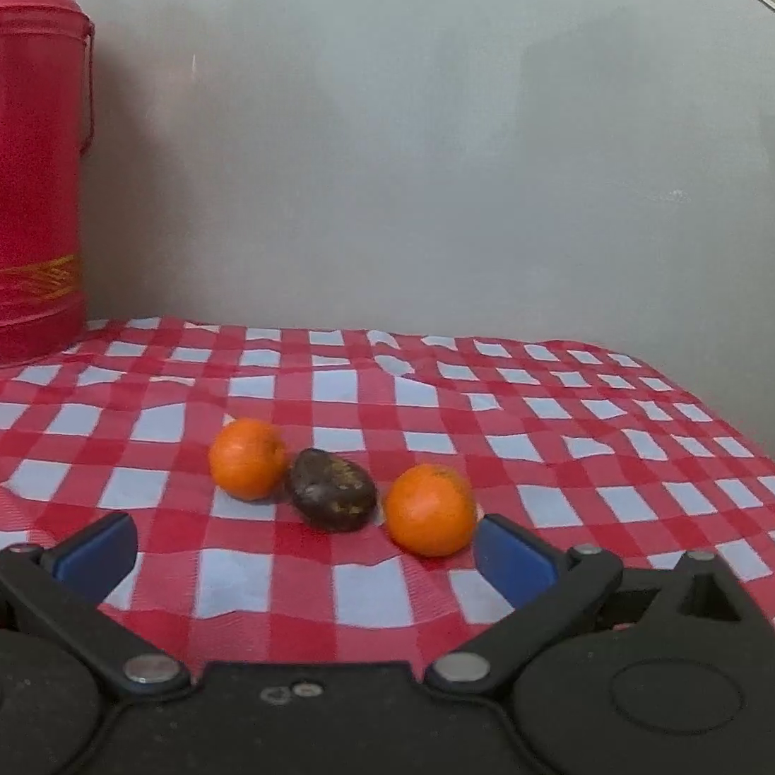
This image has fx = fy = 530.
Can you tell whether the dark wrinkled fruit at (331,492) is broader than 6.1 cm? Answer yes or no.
No.

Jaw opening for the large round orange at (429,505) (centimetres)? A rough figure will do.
The large round orange at (429,505): about 4 cm.

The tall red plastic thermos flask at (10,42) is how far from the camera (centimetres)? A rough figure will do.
About 27 cm.

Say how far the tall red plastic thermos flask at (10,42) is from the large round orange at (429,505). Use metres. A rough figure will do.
That's roughly 0.40 m.

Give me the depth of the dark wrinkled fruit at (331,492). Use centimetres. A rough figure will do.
The depth is 23 cm.

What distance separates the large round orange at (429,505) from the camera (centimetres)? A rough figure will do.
About 21 cm from the camera.

